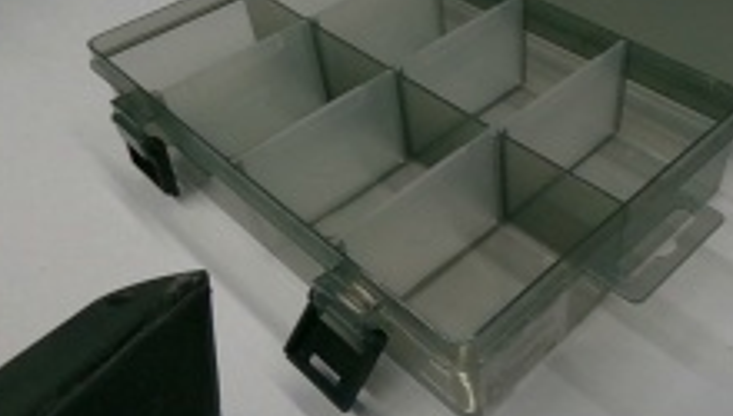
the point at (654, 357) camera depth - 20 cm
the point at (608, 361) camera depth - 20 cm
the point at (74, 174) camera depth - 30 cm
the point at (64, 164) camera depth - 31 cm
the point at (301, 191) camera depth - 25 cm
